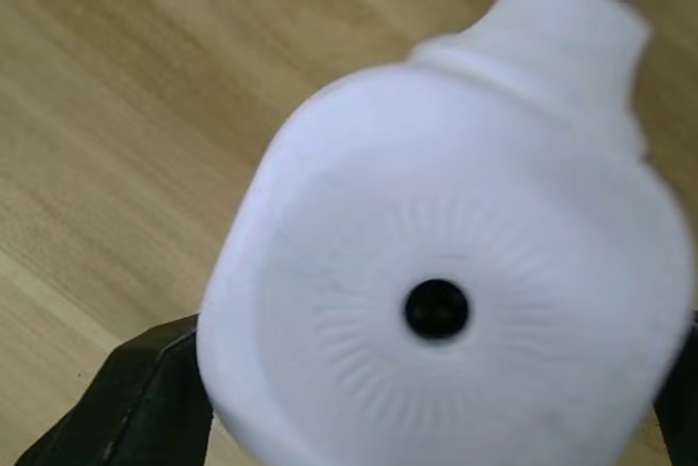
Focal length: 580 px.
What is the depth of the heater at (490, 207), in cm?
7.5
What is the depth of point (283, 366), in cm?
7.1
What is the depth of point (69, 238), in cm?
12.0
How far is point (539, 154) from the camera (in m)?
0.07
